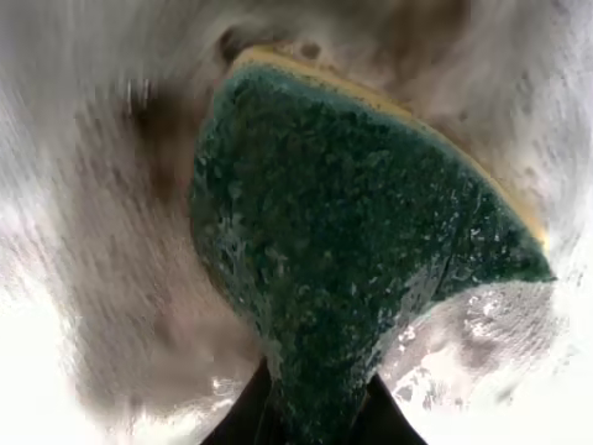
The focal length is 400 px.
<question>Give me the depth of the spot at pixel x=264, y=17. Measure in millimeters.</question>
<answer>71 millimeters</answer>
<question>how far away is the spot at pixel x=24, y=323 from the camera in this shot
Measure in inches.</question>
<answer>3.3 inches</answer>
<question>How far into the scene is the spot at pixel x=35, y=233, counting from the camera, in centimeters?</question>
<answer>8.0 centimeters</answer>
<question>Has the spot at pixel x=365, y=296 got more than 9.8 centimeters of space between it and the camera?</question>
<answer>nope</answer>
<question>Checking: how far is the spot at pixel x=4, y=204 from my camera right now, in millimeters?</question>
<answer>78 millimeters</answer>
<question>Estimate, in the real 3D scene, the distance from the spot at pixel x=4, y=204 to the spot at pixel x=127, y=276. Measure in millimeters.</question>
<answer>26 millimeters</answer>
